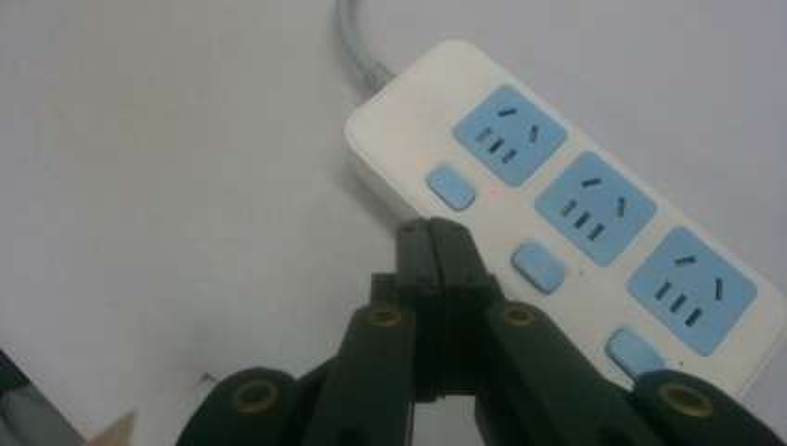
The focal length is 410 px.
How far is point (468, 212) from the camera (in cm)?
14.9
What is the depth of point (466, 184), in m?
0.151
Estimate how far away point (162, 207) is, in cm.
18.1
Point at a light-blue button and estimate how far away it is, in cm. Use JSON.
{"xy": [539, 266], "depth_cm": 14.1}
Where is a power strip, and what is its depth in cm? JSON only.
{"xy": [470, 155], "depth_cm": 15.5}
